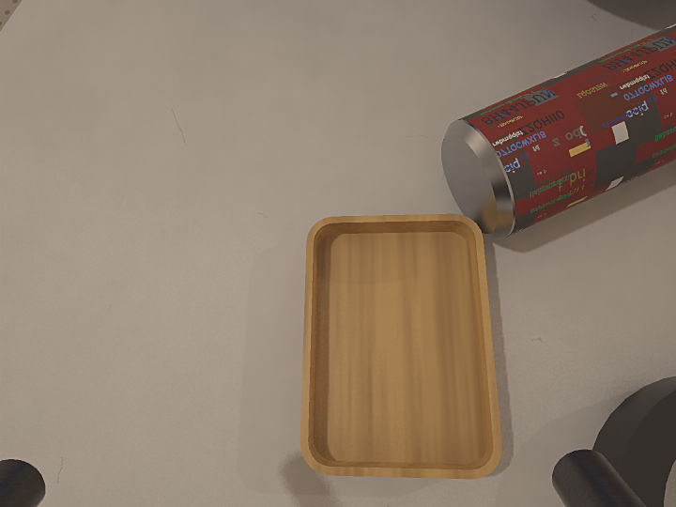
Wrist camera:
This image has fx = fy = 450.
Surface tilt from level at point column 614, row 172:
64°
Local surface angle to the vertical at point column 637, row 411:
0°
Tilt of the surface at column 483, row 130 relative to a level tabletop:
20°
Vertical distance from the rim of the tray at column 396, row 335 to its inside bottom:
1.5 centimetres
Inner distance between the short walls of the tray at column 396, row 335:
9.8 centimetres
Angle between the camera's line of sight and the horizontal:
72°
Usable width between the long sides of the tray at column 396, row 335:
7.0 centimetres
